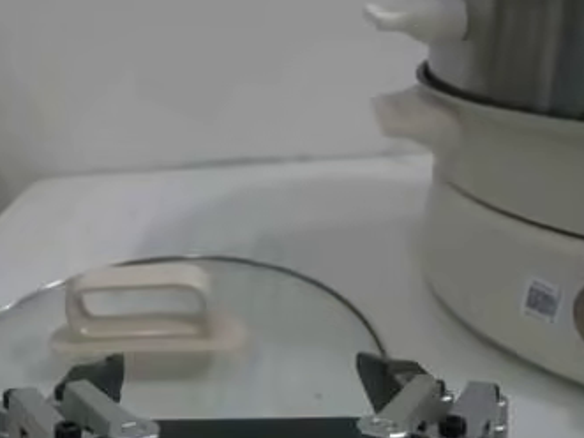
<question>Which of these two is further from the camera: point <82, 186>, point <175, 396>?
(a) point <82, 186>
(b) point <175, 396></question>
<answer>(a)</answer>
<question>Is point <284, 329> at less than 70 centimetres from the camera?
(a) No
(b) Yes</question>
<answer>(b)</answer>
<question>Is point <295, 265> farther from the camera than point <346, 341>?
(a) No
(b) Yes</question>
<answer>(b)</answer>
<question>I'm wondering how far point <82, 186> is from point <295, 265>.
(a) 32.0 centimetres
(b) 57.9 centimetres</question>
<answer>(a)</answer>
